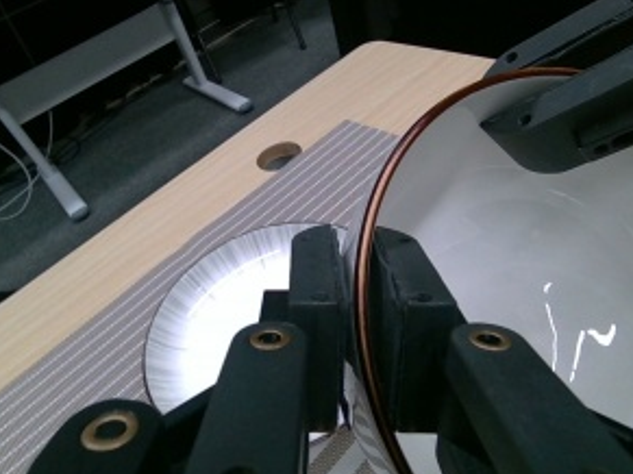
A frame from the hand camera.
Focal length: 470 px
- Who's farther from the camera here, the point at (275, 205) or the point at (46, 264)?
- My answer is the point at (46, 264).
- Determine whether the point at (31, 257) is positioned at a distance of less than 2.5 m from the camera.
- Yes
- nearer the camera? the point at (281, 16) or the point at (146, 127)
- The point at (146, 127).
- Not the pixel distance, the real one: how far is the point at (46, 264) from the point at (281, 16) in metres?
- Roughly 1.79 m in a straight line.
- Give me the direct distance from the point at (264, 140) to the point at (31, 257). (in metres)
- Roughly 1.37 m.
